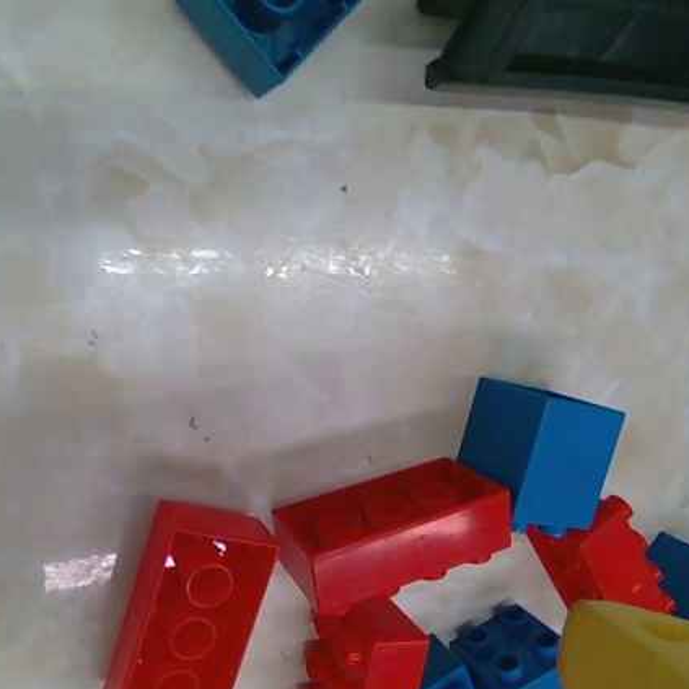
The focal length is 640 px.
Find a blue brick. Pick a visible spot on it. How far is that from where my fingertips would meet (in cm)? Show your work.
Where the fingertips would meet: at (261, 630), depth ~ 9.4 cm
Blue brick: at (544, 443), depth ~ 18.6 cm
Ahead = object depth - fingertip depth = 18.6 - 9.4 = 9.2 cm
Right of the fingertips ~ 8.3 cm
Down from the fingertips ~ -2.0 cm
Straight-line distance = sqrt(ahead**2 + right**2 + down**2) = sqrt(9.2**2 + 8.3**2 + (-2.0)**2) = 12.6 cm
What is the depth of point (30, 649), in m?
0.183
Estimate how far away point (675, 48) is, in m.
0.161
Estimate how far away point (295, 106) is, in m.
0.173
